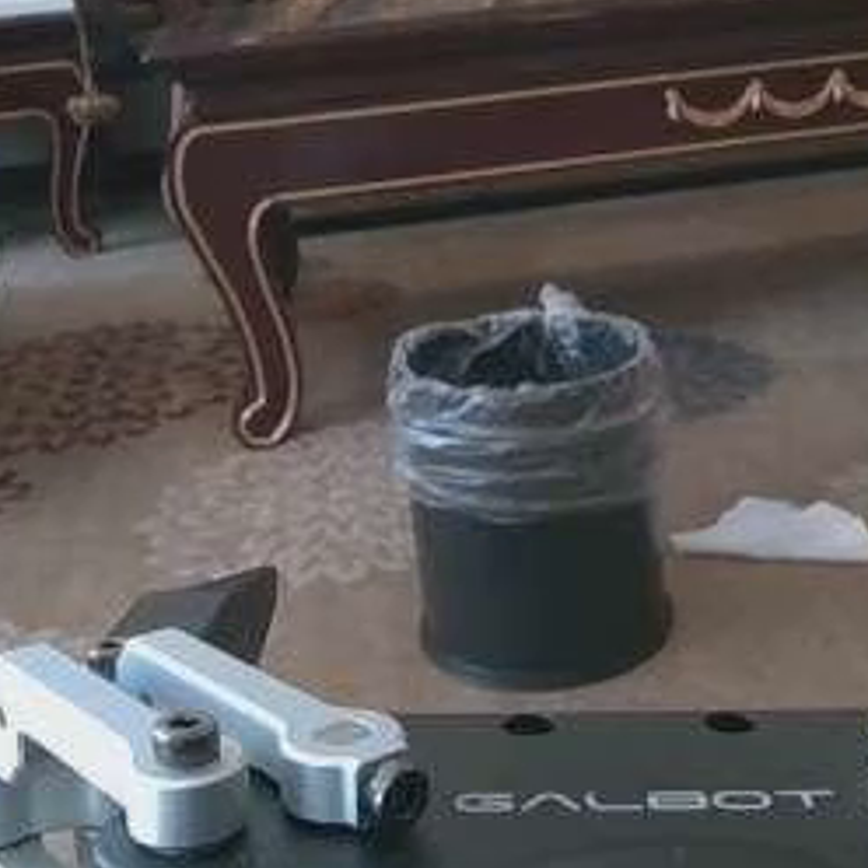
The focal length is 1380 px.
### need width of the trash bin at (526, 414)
It measures about 196 millimeters.

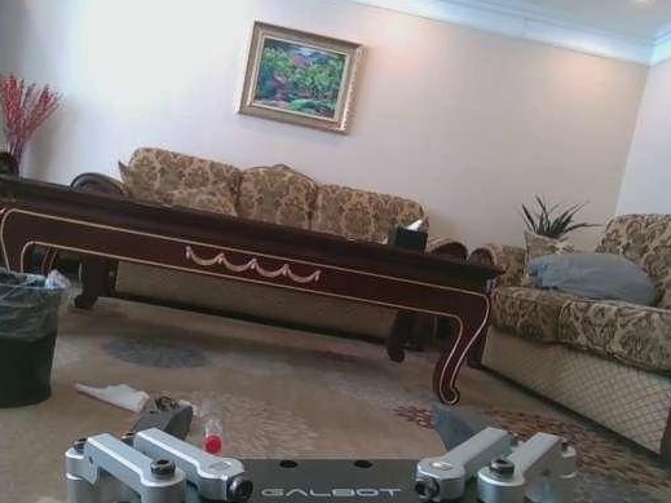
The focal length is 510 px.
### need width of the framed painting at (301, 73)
It measures about 789 millimeters.

